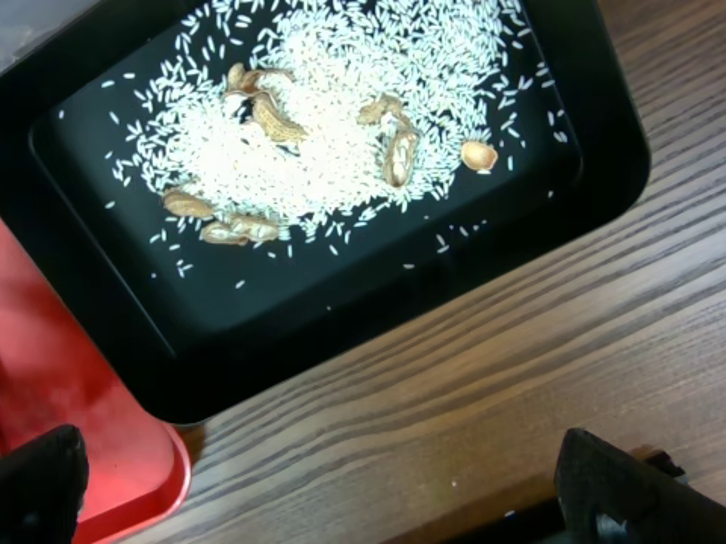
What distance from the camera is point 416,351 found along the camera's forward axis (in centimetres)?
28.7

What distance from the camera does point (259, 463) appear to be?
1.008ft

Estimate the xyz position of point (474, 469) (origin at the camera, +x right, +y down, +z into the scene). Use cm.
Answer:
(6.9, 12.3, 31.3)

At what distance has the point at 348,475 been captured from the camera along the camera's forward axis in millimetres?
312

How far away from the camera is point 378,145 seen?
24.6 centimetres

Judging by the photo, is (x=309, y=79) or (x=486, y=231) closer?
(x=309, y=79)

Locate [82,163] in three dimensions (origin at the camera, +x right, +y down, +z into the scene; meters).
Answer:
(-0.147, -0.057, 0.245)

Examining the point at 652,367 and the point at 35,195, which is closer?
the point at 35,195

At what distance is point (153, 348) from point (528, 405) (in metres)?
0.22

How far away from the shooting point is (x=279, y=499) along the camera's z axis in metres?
0.32

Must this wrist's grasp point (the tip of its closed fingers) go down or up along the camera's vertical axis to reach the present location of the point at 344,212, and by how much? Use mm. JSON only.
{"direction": "up", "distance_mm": 66}

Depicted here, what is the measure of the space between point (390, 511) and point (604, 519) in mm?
265

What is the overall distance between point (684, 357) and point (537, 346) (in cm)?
8.4

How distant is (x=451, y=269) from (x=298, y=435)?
0.460ft

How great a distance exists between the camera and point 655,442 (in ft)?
1.02

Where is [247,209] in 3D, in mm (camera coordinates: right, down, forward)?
(-61, -33, 254)

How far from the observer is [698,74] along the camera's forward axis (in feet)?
0.81

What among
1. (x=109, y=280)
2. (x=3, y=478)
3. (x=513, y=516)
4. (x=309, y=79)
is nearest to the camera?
(x=3, y=478)

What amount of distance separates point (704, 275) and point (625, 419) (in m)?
0.09

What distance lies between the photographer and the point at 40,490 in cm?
7.5

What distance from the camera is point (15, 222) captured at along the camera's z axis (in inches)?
8.66

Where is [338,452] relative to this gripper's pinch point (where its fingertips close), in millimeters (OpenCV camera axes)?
(-8, 78, 212)

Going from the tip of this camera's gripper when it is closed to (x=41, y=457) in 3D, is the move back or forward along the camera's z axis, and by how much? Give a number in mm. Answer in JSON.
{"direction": "back", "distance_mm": 19}

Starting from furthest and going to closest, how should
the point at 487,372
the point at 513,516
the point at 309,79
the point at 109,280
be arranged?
the point at 513,516
the point at 487,372
the point at 109,280
the point at 309,79

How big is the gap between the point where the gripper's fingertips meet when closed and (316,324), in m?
0.18

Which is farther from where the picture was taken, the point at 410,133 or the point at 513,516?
the point at 513,516

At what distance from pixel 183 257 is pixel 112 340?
0.187ft
